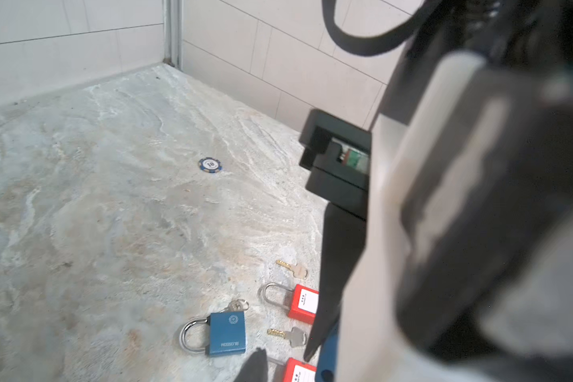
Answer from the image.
Fingertips to the ringed key at <237, 305>, what's the distance, in cm? Just the number. Answer: 27.4
